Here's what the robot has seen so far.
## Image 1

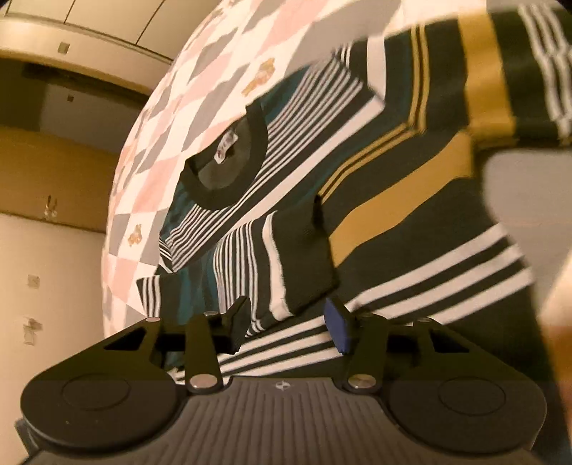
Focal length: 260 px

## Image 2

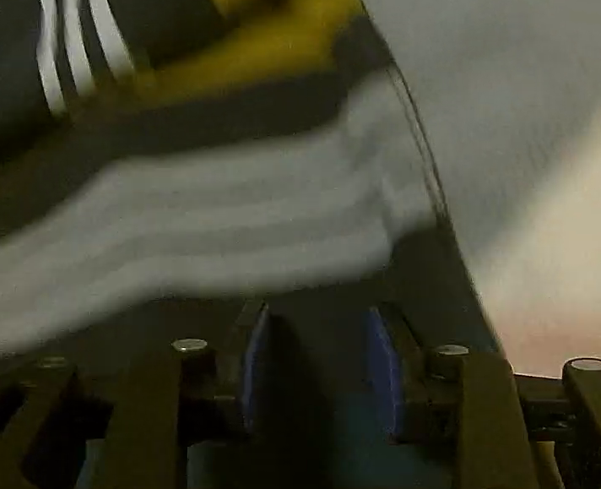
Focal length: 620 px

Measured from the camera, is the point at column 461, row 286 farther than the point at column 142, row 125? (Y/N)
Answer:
N
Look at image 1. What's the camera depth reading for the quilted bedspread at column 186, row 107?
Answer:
20.5 inches
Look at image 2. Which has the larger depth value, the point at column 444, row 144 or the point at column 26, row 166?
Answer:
the point at column 26, row 166
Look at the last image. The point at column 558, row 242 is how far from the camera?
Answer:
6.1 inches
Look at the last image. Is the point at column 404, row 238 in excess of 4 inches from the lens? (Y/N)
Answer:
Y
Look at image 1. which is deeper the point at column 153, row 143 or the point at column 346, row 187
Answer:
the point at column 153, row 143
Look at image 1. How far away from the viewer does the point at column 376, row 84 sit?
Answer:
7.2 inches
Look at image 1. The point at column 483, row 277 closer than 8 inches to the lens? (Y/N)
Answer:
Y
